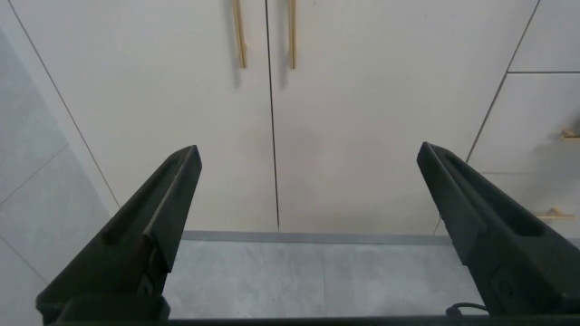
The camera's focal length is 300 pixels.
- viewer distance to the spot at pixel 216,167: 65.0 centimeters.
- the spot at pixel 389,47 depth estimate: 47.7 centimeters.
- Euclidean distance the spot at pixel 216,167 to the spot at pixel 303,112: 23.1 centimeters.
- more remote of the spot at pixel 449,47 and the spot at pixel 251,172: The spot at pixel 251,172.
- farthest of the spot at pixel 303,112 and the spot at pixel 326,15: The spot at pixel 303,112.
